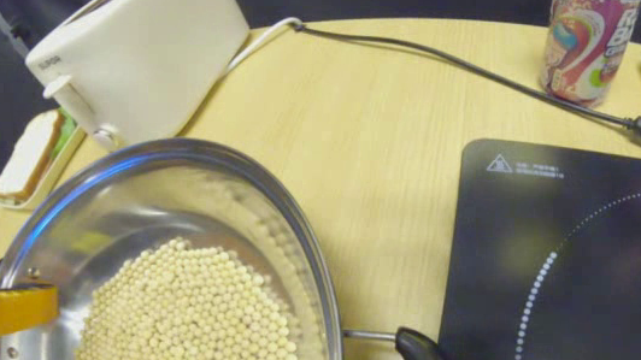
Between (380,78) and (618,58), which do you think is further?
(380,78)

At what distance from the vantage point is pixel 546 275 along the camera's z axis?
0.158m

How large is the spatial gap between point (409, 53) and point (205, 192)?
28.1cm

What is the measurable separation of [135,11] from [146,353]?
304 mm

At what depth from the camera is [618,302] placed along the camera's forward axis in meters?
0.135

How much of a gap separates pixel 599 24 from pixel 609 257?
0.639ft

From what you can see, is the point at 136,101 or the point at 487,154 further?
the point at 136,101

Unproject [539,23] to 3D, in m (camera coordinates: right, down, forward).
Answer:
(0.288, -0.265, 0.442)

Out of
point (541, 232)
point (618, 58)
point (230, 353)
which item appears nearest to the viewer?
point (541, 232)

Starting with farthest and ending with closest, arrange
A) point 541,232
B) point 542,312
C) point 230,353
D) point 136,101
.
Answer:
point 136,101, point 230,353, point 541,232, point 542,312

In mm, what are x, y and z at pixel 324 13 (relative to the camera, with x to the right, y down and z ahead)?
(-4, -288, 542)

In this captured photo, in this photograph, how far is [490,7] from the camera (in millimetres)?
451

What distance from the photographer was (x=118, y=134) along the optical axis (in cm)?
34.4

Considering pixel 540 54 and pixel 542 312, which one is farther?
pixel 540 54

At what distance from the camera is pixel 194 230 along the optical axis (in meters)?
0.240

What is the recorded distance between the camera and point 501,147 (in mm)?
216

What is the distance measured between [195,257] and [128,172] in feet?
0.246

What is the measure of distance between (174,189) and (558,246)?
0.718 ft

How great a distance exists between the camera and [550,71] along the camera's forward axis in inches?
11.09

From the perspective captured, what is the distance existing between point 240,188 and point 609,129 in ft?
0.957

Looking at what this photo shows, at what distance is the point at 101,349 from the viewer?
0.218 m

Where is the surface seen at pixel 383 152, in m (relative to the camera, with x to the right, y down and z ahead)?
(0.049, -0.025, 0.301)

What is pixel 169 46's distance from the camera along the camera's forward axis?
33.7 cm
